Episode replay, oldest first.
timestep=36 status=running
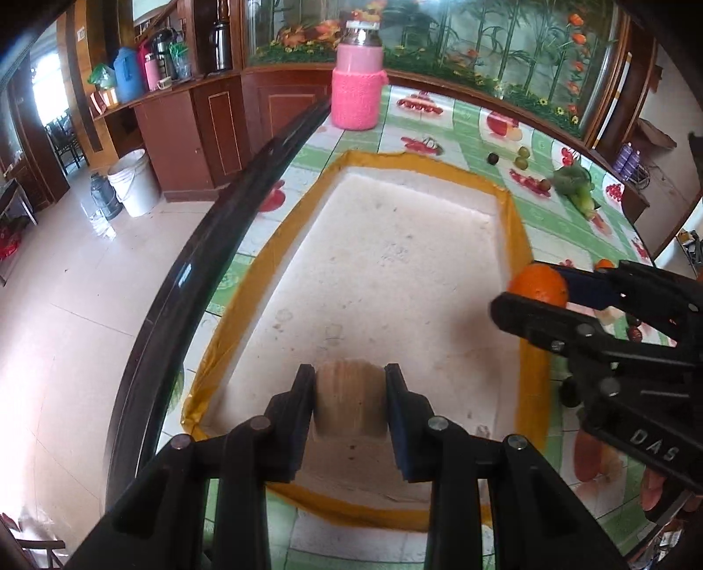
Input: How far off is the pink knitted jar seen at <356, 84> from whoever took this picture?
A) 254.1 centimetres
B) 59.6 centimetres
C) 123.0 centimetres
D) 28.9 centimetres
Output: D
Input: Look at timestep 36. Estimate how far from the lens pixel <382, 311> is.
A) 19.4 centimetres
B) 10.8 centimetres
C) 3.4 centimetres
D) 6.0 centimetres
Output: A
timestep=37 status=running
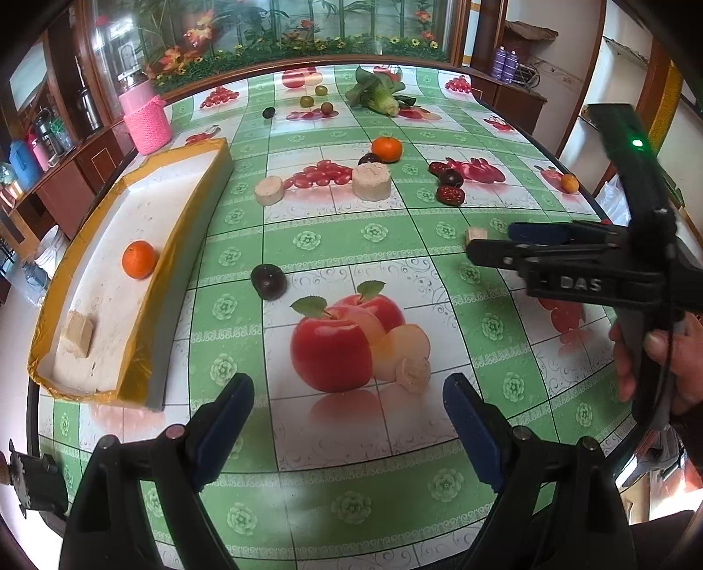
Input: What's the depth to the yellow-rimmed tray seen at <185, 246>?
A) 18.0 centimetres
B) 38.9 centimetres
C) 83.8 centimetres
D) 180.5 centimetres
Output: A
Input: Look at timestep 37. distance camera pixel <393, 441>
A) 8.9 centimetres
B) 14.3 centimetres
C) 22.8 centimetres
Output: B
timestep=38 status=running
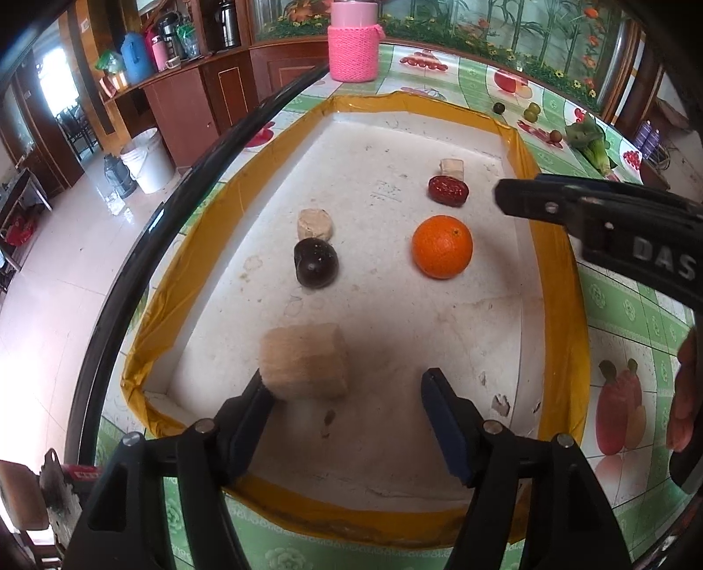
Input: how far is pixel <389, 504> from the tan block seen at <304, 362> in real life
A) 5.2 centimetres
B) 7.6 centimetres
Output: B
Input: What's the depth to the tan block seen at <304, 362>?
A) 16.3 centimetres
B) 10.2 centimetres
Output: B
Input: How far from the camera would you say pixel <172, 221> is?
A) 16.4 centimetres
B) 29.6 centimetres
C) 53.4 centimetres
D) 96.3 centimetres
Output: A
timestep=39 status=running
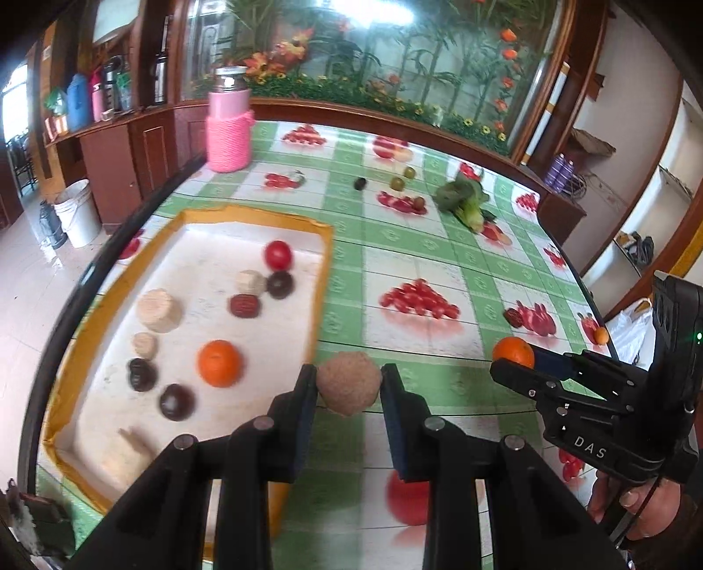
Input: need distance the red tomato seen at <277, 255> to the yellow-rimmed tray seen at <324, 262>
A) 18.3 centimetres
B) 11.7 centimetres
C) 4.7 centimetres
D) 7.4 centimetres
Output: C
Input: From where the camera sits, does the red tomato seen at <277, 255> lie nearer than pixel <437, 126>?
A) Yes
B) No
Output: A
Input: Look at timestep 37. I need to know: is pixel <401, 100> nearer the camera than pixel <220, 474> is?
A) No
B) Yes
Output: A
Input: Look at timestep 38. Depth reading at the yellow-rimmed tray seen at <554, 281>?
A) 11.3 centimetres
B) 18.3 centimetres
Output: A
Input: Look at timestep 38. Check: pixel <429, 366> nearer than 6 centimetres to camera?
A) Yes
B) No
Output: B
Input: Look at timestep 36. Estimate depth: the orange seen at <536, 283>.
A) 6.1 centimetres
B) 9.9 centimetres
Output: B
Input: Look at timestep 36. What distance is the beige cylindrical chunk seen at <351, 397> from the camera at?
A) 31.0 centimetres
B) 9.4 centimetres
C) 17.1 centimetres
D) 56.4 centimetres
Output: B
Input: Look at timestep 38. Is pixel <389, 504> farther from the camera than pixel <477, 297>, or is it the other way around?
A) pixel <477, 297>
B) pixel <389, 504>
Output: A
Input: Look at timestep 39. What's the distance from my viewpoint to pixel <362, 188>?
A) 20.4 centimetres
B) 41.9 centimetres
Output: B
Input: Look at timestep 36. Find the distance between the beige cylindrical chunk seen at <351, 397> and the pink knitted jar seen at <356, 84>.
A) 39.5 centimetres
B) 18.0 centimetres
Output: A
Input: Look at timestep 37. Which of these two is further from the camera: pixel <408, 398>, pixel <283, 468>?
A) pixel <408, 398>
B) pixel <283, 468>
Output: A
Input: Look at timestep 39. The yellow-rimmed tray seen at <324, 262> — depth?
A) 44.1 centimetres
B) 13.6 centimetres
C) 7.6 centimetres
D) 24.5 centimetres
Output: D
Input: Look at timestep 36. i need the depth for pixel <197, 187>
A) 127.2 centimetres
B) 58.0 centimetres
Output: A
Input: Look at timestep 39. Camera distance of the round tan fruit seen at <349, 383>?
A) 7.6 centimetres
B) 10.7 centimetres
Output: B
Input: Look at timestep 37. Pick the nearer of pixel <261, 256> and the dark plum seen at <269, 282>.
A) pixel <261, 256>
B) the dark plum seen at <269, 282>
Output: B
